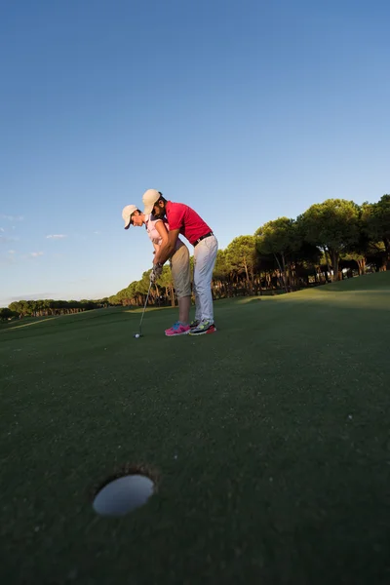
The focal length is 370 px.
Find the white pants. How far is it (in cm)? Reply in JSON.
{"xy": [204, 277], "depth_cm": 409.1}
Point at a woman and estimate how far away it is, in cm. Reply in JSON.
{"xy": [175, 260], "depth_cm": 437.8}
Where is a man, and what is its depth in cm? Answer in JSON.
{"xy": [201, 252], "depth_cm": 414.9}
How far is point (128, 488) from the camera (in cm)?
144.9
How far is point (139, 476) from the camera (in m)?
1.488
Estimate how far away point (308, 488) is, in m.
1.371
